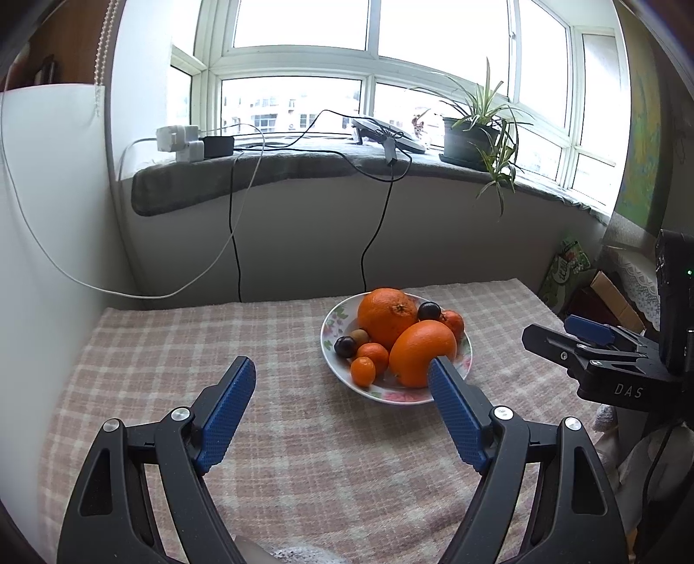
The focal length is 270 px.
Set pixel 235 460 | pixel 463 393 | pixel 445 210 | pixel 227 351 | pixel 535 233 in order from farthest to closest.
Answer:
pixel 535 233
pixel 445 210
pixel 227 351
pixel 235 460
pixel 463 393

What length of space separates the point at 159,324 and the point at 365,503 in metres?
0.35

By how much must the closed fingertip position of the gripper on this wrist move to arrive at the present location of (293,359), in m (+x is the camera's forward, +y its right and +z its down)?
(0.175, -0.057, 0.050)

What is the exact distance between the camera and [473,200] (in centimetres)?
52.2

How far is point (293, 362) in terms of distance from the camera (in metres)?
0.30

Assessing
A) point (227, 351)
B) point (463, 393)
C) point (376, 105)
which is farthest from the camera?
point (376, 105)

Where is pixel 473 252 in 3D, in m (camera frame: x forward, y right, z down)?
(0.598, 0.325, -0.089)

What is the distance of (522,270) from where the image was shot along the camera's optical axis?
686mm

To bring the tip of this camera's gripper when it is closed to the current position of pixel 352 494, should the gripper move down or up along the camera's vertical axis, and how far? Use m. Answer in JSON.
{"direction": "down", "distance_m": 0.139}

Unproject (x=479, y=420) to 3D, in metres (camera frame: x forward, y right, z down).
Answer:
(0.069, 0.043, 0.041)

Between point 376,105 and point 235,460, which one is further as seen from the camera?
point 376,105

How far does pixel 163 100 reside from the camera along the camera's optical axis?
449 millimetres

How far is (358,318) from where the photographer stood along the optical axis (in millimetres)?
317

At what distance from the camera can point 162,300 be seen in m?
0.49

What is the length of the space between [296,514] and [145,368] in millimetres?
247

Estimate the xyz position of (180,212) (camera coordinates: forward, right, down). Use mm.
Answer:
(404, -292, -137)

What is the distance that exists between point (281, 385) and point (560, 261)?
2.985 ft

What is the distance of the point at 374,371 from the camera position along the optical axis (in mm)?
246

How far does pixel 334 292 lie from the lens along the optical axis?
0.56 metres

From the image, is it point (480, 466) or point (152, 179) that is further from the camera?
point (152, 179)

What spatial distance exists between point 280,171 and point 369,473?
43.7 centimetres

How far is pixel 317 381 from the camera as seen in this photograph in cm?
28.2

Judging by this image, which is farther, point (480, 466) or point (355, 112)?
point (355, 112)

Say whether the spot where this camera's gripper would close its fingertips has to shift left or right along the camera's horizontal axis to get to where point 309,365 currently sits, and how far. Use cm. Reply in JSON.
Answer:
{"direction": "left", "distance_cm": 3.7}

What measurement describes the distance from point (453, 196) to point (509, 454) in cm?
54.9

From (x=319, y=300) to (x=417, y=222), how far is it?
0.877ft

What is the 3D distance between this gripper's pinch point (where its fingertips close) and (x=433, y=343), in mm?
146
